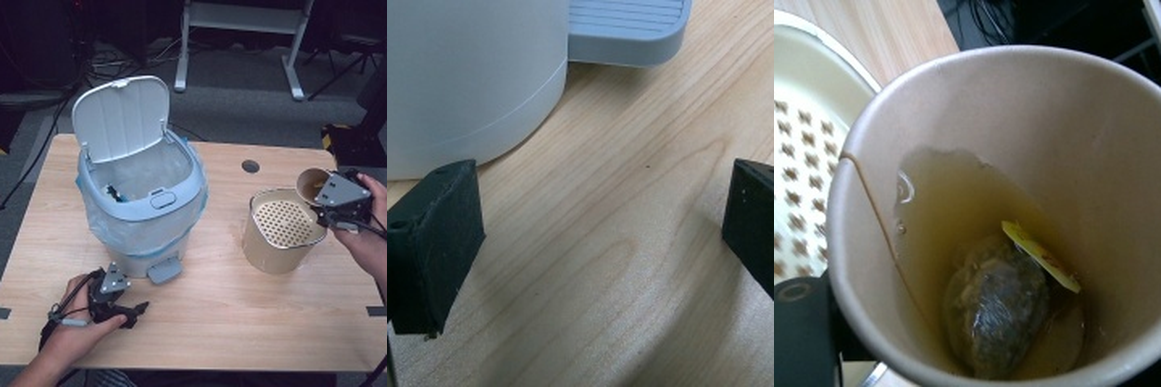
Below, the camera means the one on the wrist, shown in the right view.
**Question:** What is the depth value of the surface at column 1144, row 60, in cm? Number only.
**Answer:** 164.8

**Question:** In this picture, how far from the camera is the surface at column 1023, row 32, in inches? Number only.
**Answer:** 68.9

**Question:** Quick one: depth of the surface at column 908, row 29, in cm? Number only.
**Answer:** 40.4

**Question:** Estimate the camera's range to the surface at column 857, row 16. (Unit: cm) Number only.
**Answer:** 35.5

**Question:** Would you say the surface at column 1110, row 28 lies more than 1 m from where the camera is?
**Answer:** yes

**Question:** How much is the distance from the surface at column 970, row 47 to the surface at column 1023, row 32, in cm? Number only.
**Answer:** 30.9

